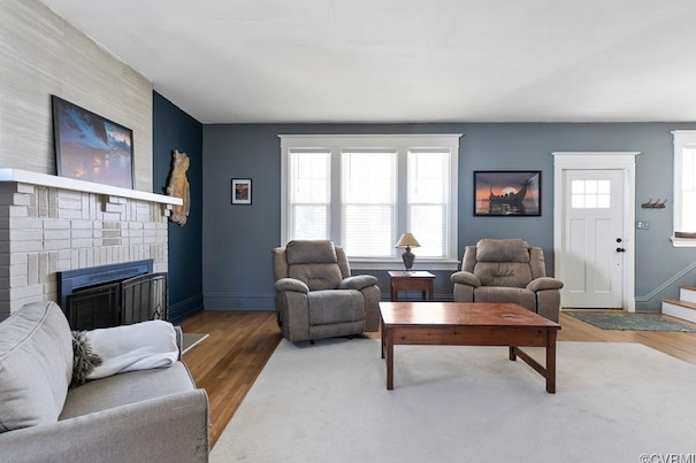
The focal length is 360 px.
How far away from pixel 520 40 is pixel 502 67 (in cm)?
45

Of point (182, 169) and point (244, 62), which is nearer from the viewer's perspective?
point (244, 62)

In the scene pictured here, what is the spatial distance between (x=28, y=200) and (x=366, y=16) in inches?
90.3

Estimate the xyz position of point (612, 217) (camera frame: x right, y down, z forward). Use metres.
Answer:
(3.54, -0.19, 4.86)

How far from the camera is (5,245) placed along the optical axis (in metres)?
1.87

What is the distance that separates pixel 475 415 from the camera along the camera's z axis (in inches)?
83.0

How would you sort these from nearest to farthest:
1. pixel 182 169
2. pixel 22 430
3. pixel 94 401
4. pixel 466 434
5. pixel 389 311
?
pixel 22 430, pixel 94 401, pixel 466 434, pixel 389 311, pixel 182 169

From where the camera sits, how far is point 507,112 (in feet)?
14.5

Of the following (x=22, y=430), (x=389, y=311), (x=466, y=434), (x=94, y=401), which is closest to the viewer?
(x=22, y=430)

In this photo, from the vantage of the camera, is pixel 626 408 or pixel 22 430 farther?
pixel 626 408

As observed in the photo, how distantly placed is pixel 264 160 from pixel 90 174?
8.21 ft

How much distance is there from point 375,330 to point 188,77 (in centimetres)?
304

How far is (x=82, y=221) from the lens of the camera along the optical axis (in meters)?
2.41

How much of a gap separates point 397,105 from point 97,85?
2.89 m

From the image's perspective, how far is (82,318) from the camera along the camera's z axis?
2351 mm

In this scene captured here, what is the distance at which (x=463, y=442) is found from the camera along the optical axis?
1841mm

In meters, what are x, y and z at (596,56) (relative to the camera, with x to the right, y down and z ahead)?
(2.03, -1.43, 2.95)

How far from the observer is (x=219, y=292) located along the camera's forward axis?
195 inches

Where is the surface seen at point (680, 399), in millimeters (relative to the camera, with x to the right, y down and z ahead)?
(2123, 1072, 2340)

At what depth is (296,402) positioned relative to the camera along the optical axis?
2253mm

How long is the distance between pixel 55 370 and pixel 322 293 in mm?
2308

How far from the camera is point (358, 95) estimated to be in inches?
151

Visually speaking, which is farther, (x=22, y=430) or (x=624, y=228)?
(x=624, y=228)
